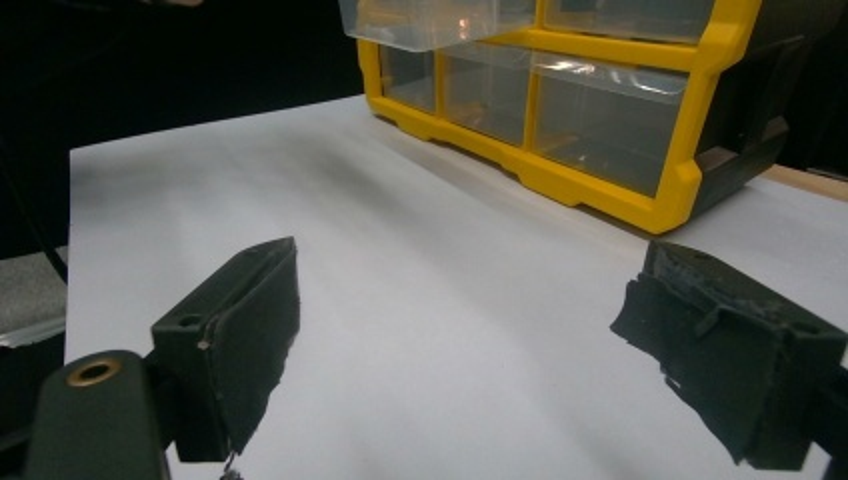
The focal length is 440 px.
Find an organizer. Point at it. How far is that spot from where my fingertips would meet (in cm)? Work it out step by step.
Where the fingertips would meet: pixel (457, 264), depth ≈ 11.2 cm
Organizer: pixel (617, 101), depth ≈ 28.7 cm
Forward = object depth - fingertip depth = 28.7 - 11.2 = 17.5 cm
Right of the fingertips ≈ 12.0 cm
Down from the fingertips ≈ -9.8 cm
Distance = sqrt(forward^2 + right^2 + down^2) = sqrt(17.5^2 + 12.0^2 + (-9.8)^2) = 23.4 cm
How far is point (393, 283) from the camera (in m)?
0.266
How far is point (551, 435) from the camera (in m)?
0.177
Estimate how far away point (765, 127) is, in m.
0.295
